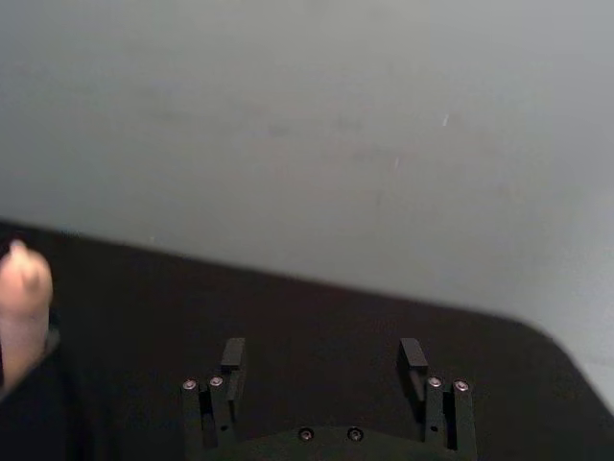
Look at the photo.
Which is farther from the spot the photo was taken from, the spot at pixel x=254, y=424 or the spot at pixel x=372, y=143? Reply in plain English.
Measured from the camera, the farther of the spot at pixel x=254, y=424 and the spot at pixel x=372, y=143 is the spot at pixel x=372, y=143.

Which is farther from the spot the photo was taken from, the spot at pixel x=235, y=223 or the spot at pixel x=225, y=309? Reply in plain English.
Measured from the camera, the farther of the spot at pixel x=235, y=223 and the spot at pixel x=225, y=309 is the spot at pixel x=235, y=223.

camera to the spot at pixel x=394, y=173 distance pls
Reply in plain English.
The photo places the spot at pixel x=394, y=173 at a depth of 390 mm.

Judging from the image, how far is the spot at pixel x=235, y=223 from the spot at pixel x=372, y=143? Reply in plain English.
The straight-line distance between the spot at pixel x=235, y=223 and the spot at pixel x=372, y=143 is 176 mm.

camera to the spot at pixel x=393, y=347 distance pls
Reply in plain English.
Along the camera's viewing axis, the spot at pixel x=393, y=347 is 359 mm out.

Could you estimate how far the spot at pixel x=183, y=303 is from the camera? Reply in plain English.
The spot at pixel x=183, y=303 appears at a camera distance of 369 mm.

